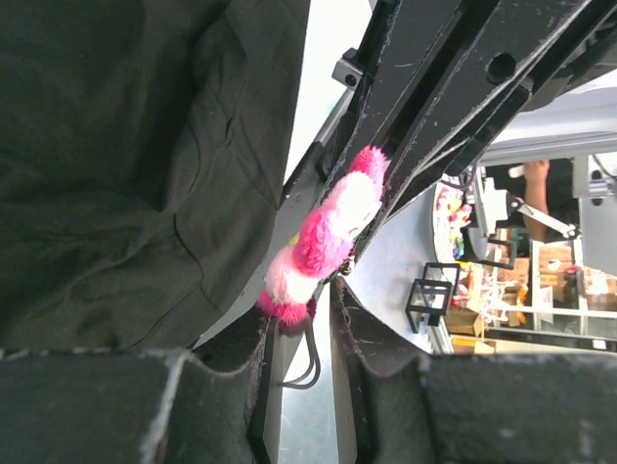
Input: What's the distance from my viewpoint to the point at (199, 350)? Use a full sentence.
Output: The range from the camera to the point at (199, 350) is 7.9 cm.
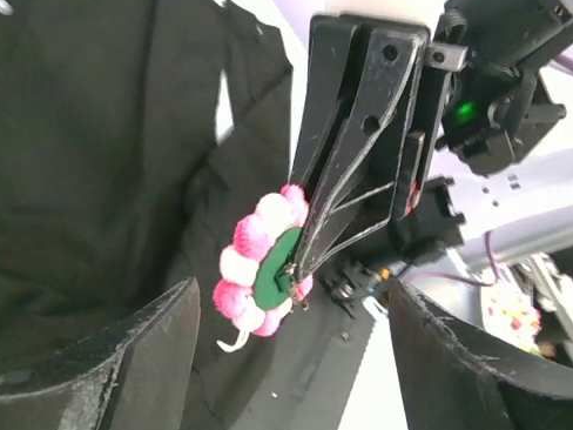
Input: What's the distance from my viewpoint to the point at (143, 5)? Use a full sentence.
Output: The range from the camera to the point at (143, 5) is 48.2 cm.
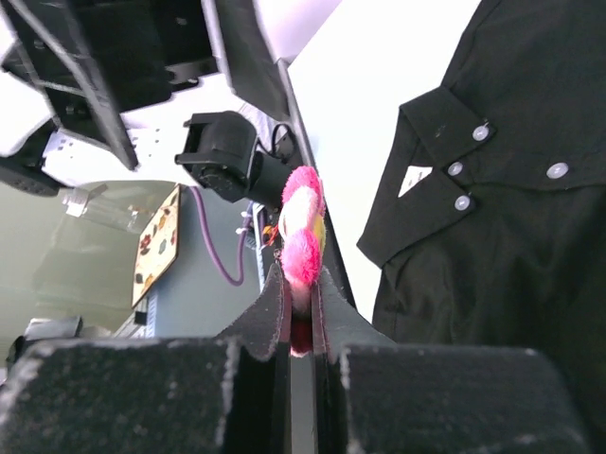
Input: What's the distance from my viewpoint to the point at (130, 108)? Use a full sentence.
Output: The range from the camera to the point at (130, 108) is 19.8 cm.
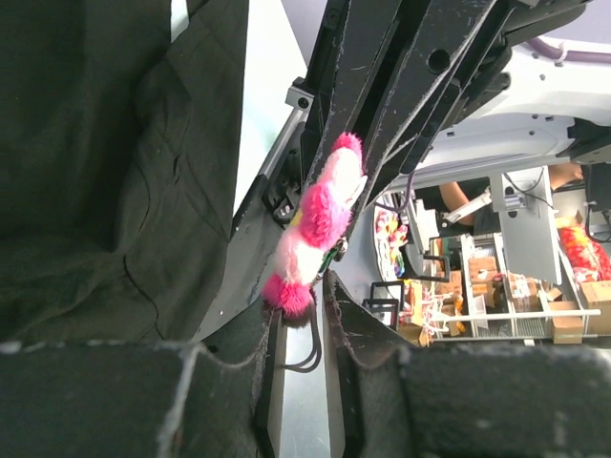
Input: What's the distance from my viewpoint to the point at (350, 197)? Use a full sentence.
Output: The range from the camera to the point at (350, 197) is 10.9 cm.
